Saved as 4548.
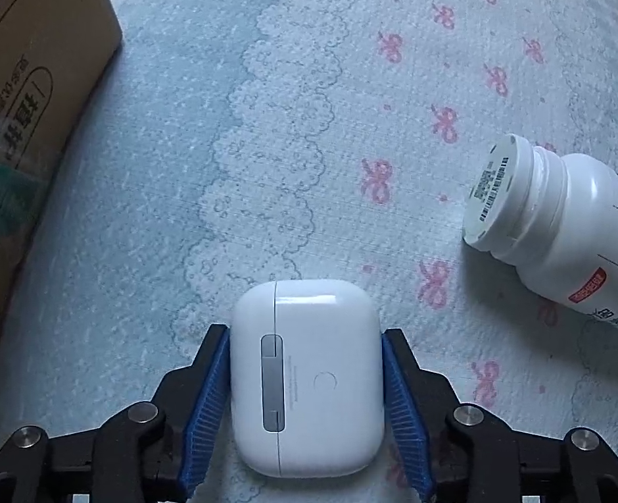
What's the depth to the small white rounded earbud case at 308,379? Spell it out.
ninety-nine millimetres
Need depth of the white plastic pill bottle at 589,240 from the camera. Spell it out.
eighty-two millimetres
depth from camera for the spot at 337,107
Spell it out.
one hundred twenty-eight millimetres
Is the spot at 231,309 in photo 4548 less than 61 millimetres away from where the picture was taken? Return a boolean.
false
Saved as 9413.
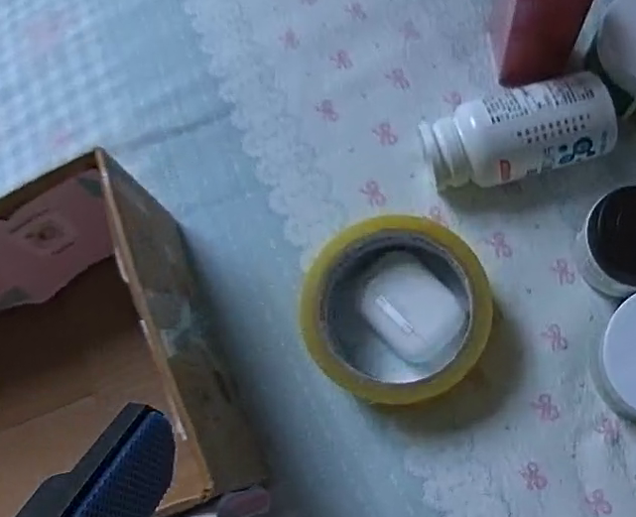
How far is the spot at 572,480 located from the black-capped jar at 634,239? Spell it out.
one hundred thirty-four millimetres
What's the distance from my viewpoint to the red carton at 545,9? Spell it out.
two hundred seventy-eight millimetres
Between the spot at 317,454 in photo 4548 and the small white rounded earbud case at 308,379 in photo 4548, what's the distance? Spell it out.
twenty millimetres
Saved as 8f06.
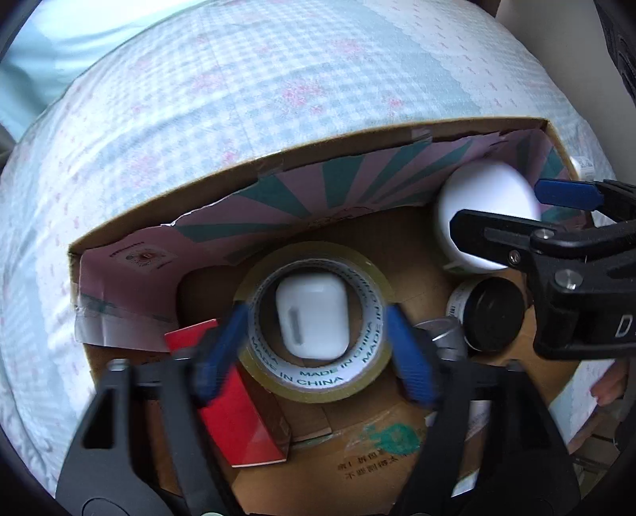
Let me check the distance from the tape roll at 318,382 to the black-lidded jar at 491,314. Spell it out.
one hundred twenty millimetres
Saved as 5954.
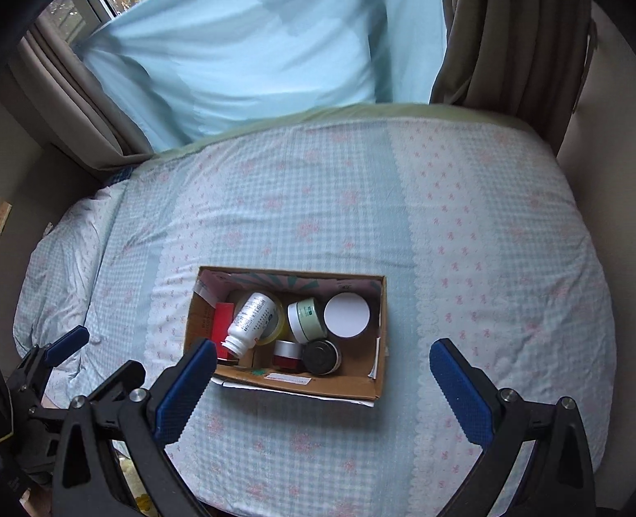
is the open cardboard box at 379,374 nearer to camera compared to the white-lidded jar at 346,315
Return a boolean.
true
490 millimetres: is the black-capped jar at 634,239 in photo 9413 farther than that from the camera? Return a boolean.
false
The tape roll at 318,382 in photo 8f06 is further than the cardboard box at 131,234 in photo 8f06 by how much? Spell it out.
forty-three millimetres
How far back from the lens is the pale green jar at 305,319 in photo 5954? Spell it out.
three hundred seventy millimetres
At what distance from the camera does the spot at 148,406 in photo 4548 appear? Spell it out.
seventy-eight millimetres
